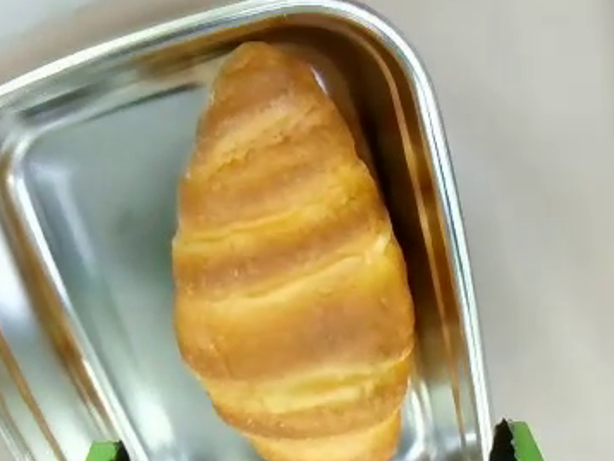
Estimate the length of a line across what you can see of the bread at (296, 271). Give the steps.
Real size ≈ 6.1 cm
Edges: (173, 277), (404, 267)
Size in the image = √((404 - 173)² + (277 - 267)²) = 231 px
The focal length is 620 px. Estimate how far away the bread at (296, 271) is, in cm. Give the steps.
Distance from the camera = focal length · real size / size in the image = 620 · 6.1 / 231 = 16.4 cm
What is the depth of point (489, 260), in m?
0.205
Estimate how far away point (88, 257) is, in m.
0.194
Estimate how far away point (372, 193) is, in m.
0.158
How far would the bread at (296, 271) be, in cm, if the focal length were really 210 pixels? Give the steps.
Distance from the camera = focal length · real size / size in the image = 210 · 6.1 / 231 = 5.5 cm
